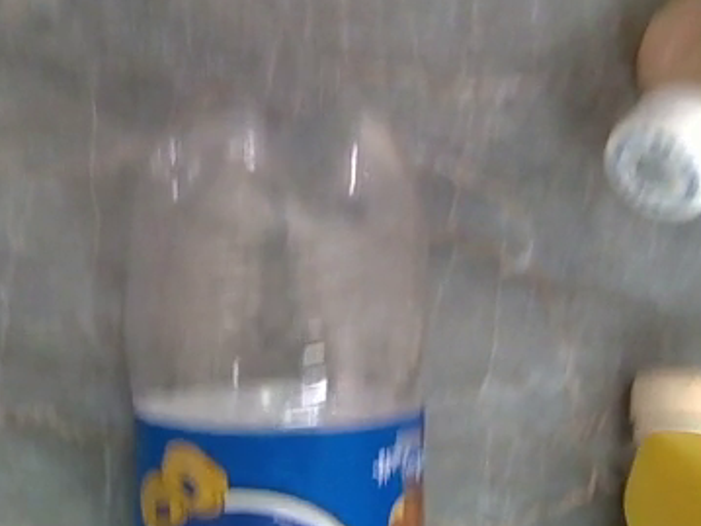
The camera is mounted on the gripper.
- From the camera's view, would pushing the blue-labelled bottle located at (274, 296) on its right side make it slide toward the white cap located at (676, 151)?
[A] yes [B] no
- B
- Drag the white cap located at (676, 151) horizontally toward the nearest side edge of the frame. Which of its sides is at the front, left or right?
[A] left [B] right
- B
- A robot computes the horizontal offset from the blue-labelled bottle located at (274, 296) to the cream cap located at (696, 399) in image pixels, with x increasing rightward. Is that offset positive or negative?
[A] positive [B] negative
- A
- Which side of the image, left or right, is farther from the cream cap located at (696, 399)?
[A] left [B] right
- A
